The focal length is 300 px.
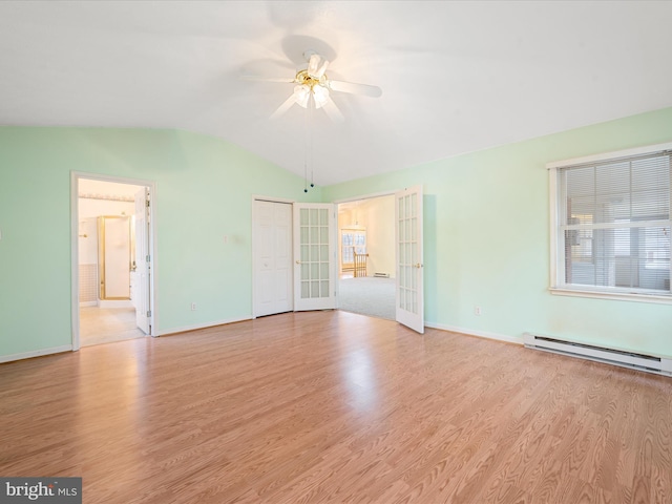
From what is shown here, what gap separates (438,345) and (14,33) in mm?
4742

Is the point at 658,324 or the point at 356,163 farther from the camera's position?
the point at 356,163

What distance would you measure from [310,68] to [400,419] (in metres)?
2.83

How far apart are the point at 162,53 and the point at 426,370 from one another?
148 inches

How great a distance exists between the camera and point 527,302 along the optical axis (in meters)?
3.67

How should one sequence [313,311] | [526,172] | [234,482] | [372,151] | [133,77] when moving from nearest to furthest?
1. [234,482]
2. [133,77]
3. [526,172]
4. [372,151]
5. [313,311]

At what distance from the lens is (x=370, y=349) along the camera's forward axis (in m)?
3.68

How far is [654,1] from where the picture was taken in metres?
1.96

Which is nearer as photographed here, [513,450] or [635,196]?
[513,450]

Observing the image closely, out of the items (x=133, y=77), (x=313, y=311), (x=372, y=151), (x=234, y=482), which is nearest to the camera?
(x=234, y=482)

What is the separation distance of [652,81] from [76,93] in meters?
5.26

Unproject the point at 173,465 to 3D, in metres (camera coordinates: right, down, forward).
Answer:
(-0.93, 1.22, 1.72)

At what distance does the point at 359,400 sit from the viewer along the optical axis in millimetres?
2439

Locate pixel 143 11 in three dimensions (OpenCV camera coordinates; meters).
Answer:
(-1.34, -1.68, 2.10)

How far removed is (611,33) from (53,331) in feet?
20.0

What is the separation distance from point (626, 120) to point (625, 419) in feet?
9.28

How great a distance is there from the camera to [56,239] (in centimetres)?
358

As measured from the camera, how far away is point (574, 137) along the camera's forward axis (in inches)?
131

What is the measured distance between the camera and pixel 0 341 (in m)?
3.27

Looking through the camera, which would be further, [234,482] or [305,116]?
[305,116]

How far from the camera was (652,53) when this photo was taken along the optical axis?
7.66 ft

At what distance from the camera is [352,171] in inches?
214

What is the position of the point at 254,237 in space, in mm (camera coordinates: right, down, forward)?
(-1441, -251, 5332)
